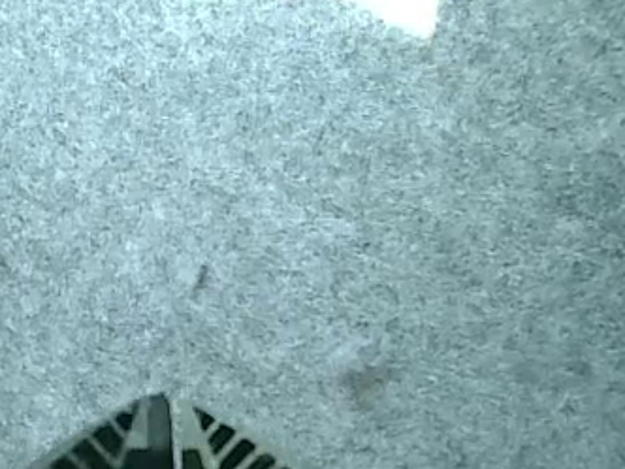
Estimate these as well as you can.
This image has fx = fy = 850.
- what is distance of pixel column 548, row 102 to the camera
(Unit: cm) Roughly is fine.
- Estimated at 27 centimeters.
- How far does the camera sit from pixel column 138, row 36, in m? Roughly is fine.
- I'd say 0.30 meters.
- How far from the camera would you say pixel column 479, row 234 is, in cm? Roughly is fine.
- Around 27 centimeters.
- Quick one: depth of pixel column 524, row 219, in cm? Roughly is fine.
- I'd estimate 27 centimeters.
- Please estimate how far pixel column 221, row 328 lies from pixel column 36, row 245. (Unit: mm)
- They're about 79 millimeters apart.
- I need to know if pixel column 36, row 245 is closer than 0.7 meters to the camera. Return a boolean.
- True
